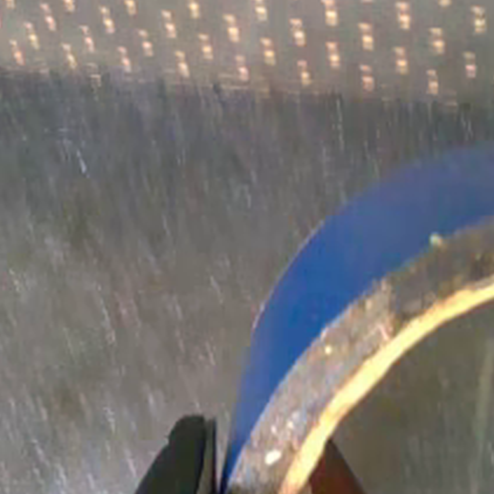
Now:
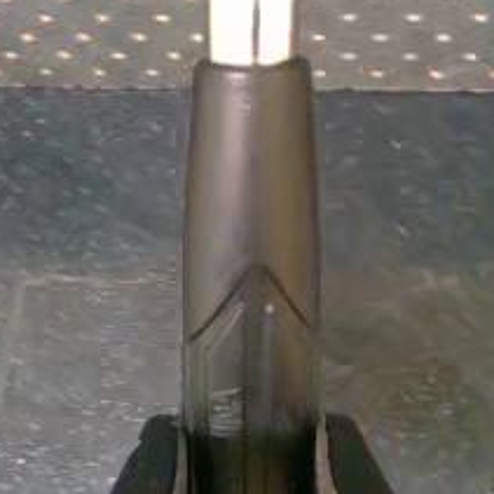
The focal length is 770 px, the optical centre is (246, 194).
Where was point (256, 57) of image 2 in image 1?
moved
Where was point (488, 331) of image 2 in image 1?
out of view
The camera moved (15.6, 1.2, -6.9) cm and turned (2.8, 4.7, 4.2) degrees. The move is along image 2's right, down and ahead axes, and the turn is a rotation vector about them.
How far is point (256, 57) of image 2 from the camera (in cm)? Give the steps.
Same point in image 1: it moved, so can't triangulate
Depth by eye: about 8.5 cm
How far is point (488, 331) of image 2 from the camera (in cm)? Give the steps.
Same point in image 1: out of view, so can't triangulate
Depth by eye: about 30.6 cm
